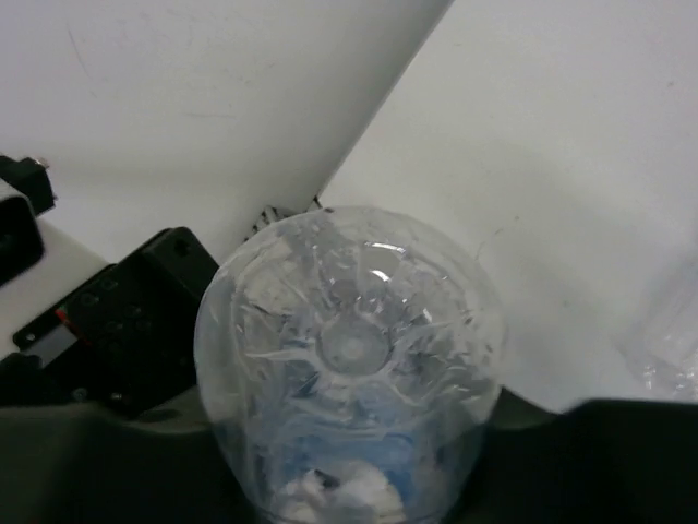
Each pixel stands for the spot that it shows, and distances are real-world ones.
The direct distance between point (508, 174) and point (333, 31) works out to 35.3 centimeters.
The camera sees point (605, 268) at a depth of 34.3 centimeters.
The range from the camera to point (508, 174) is 42.0 centimeters.
